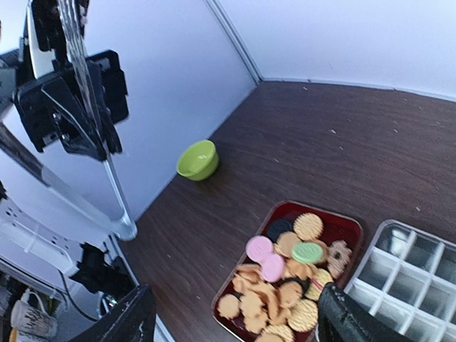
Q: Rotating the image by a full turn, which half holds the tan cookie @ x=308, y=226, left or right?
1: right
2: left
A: 1
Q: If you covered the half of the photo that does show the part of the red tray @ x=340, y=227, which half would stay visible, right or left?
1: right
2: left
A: 2
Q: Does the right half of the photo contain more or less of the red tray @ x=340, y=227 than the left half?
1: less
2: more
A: 2
